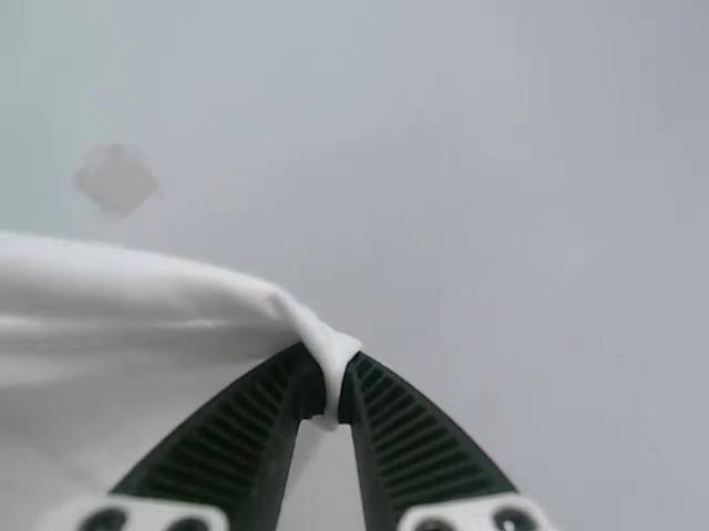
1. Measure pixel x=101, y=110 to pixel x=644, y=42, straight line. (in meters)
approx 0.320 meters
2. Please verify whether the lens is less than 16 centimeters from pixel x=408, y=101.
No.
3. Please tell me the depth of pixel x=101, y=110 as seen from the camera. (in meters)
The camera is 0.266 meters from pixel x=101, y=110.
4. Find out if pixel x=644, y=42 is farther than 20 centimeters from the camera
Yes.
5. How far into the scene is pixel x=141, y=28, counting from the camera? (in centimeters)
Estimated at 27.1 centimeters.
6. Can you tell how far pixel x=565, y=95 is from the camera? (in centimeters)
The camera is 30.1 centimeters from pixel x=565, y=95.
